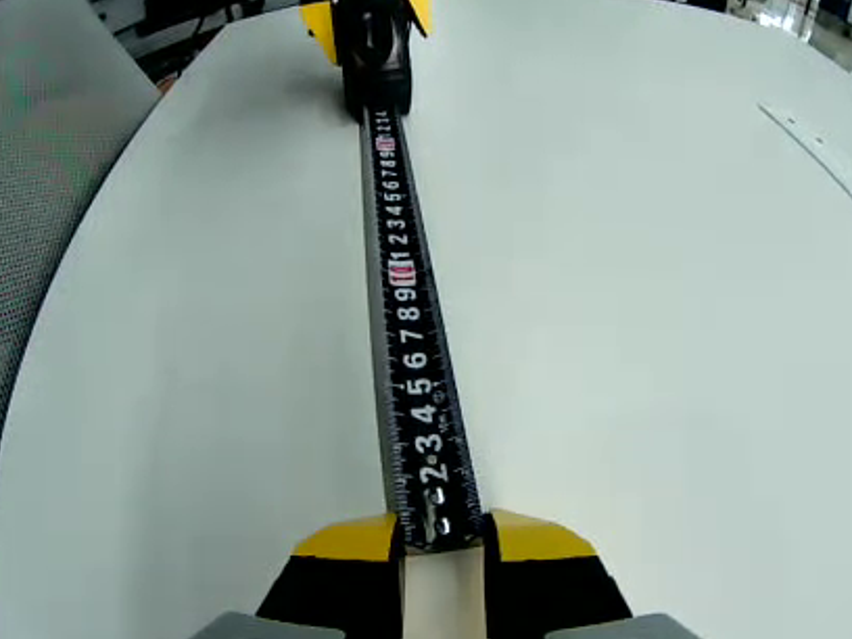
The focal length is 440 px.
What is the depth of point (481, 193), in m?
0.22
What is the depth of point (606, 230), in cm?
20.1
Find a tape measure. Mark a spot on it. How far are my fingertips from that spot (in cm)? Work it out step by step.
Where the fingertips would meet: at (444, 510), depth ≈ 12.5 cm
Tape measure: at (427, 454), depth ≈ 12.2 cm
Forward = object depth - fingertip depth = 12.2 - 12.5 = -0.3 cm
Right of the fingertips ≈ -0.5 cm
Down from the fingertips ≈ -2.0 cm
Total distance = sqrt(forward^2 + right^2 + down^2) = sqrt((-0.3)^2 + (-0.5)^2 + (-2.0)^2) = 2.1 cm
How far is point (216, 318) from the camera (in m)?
0.18
